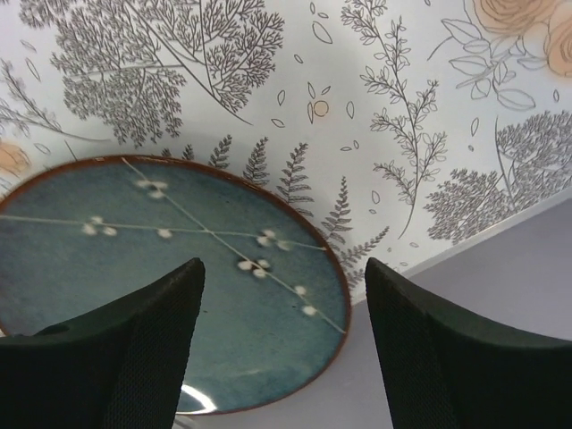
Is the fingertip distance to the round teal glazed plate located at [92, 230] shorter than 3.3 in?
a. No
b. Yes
a
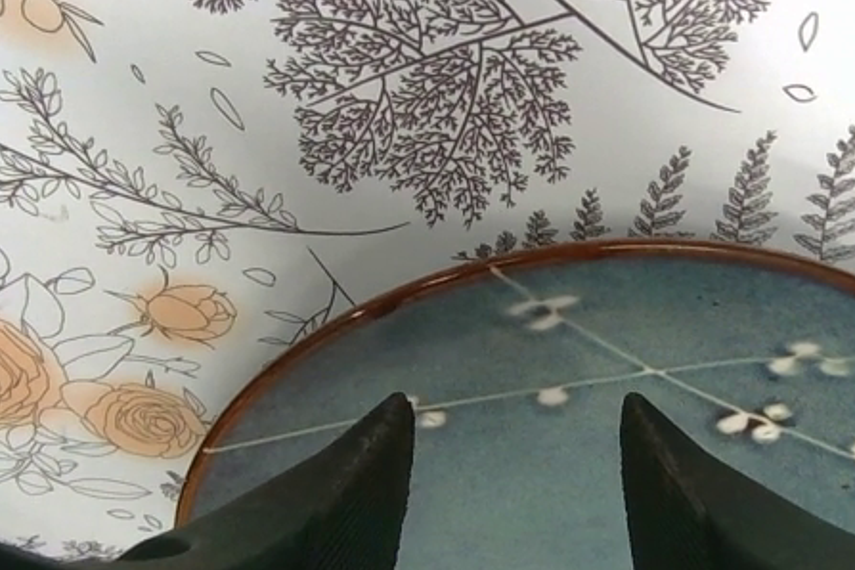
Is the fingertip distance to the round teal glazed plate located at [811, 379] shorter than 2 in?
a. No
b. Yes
a
